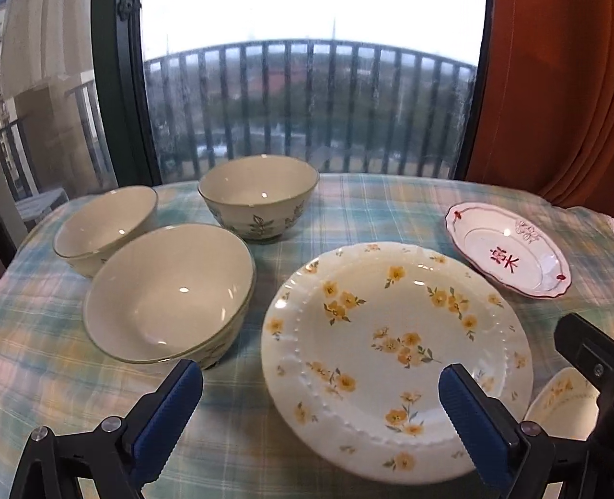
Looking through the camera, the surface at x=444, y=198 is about 42.4 centimeters away.
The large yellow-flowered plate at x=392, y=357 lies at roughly 21.5 centimeters from the camera.
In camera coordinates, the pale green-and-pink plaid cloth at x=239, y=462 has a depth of 15.3 centimeters.
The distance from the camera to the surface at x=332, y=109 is 56.0 centimeters.
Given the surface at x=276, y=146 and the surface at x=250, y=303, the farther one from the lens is the surface at x=276, y=146.
